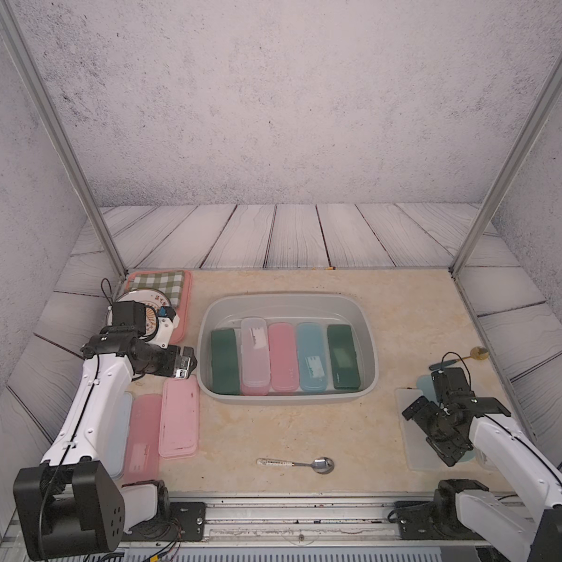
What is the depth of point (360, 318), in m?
0.99
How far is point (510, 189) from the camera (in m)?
0.99
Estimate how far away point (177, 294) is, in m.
1.15
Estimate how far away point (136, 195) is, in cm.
105.6
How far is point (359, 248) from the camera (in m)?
1.21
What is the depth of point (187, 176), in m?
1.01
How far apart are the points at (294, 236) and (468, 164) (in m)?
0.53
